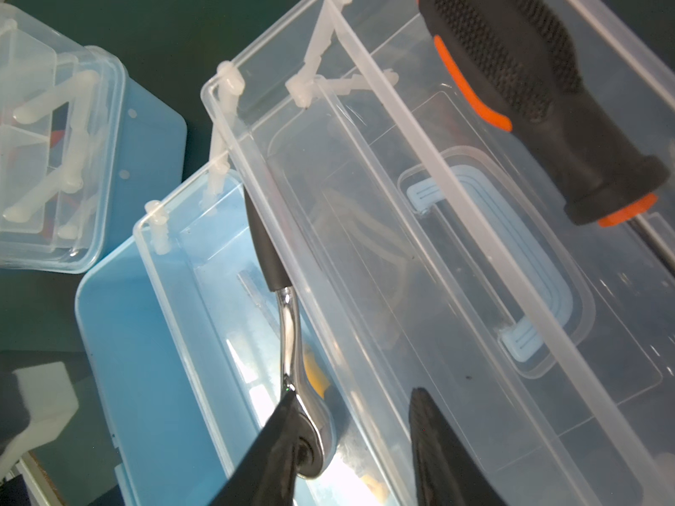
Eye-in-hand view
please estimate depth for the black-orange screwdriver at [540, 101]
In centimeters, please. 8.2cm.
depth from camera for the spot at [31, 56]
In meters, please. 0.191m.
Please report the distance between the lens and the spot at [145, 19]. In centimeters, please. 31.9cm.
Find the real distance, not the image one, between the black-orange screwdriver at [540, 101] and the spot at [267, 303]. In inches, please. 8.5in.
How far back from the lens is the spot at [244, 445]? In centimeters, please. 21.9cm.
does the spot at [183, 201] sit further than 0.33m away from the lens No.
